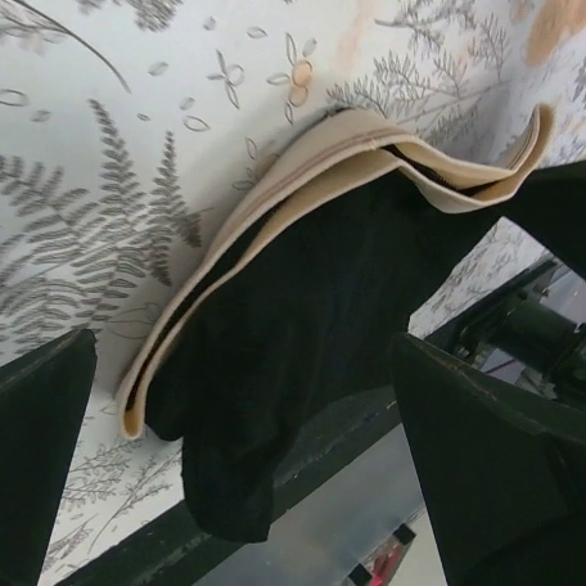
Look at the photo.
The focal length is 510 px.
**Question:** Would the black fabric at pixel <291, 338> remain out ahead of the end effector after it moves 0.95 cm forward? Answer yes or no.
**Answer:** Yes.

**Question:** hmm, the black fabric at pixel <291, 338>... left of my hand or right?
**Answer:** The black fabric at pixel <291, 338>? right.

